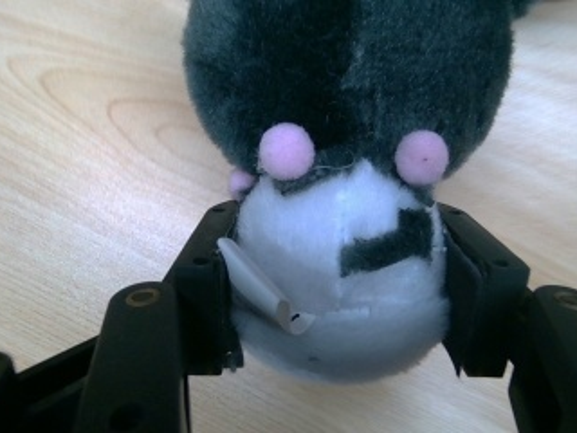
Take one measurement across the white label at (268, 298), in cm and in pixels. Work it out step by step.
Real size ≈ 2.2 cm
Edges: (222, 256), (303, 330)
Size in the image = √((303 - 222)² + (330 - 256)²) = 110 px
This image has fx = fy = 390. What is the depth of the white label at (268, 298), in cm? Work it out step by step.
Depth = focal length × real size / size in the image = 390 × 2.2 / 110 = 7.8 cm
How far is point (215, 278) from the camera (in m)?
0.075
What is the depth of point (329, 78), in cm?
6.6
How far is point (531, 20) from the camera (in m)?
0.138
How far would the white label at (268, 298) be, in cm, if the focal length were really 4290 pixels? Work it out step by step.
Depth = focal length × real size / size in the image = 4290 × 2.2 / 110 = 85.8 cm
